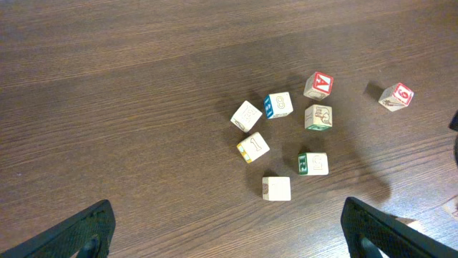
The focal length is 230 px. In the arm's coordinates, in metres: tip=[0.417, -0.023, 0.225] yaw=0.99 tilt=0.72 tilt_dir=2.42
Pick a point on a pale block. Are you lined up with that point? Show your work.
Pale block: pixel (275, 183)
Spot straight below the gripper: (208, 197)
Error right in the picture ≈ 0.087 m
Error up in the picture ≈ 0.019 m
Picture right, in the arm's axes = (cos(yaw), sin(yaw)) = (cos(0.99), sin(0.99)) = (0.549, 0.836)
Picture up, in the arm's axes = (-sin(yaw), cos(yaw)) = (-0.836, 0.549)
Move = error right × picture right + error up × picture up = 0.087 × (0.549, 0.836) + 0.019 × (-0.836, 0.549) = (0.032, 0.083) m
New position = tip + move = (0.417, -0.023) + (0.032, 0.083) = (0.449, 0.060) m
Distance to move = √(0.032² + 0.083²) = 0.089 m
Lined up (within 0.02 m)? 0.089 ≥ 0.02, so no
